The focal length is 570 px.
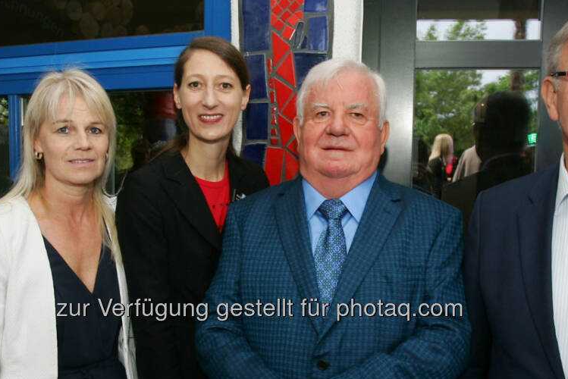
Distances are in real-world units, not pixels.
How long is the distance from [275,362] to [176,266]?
1.38 feet

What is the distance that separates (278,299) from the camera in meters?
1.53

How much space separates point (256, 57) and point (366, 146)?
1016 mm

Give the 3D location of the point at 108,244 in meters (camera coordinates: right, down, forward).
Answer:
(-0.54, 0.17, 1.72)

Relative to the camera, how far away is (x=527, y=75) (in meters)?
2.36

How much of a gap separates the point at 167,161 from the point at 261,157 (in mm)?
710

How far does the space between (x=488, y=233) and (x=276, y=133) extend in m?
1.12

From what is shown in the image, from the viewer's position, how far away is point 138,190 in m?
1.71

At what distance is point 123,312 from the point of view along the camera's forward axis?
1654 millimetres

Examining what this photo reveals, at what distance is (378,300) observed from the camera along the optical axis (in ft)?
4.89

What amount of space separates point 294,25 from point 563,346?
161cm

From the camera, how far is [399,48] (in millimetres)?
2405

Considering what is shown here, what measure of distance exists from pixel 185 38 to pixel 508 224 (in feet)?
5.88

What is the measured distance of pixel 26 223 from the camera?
1558mm

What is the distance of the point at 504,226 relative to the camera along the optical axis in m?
1.51

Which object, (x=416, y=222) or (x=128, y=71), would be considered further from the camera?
(x=128, y=71)

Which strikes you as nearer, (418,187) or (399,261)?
(399,261)

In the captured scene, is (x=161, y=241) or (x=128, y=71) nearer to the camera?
(x=161, y=241)

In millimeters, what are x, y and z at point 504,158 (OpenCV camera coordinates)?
(887, -120, 2345)

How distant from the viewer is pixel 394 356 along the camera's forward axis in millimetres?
1422

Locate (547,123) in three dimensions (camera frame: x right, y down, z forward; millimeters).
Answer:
(1036, -251, 2315)
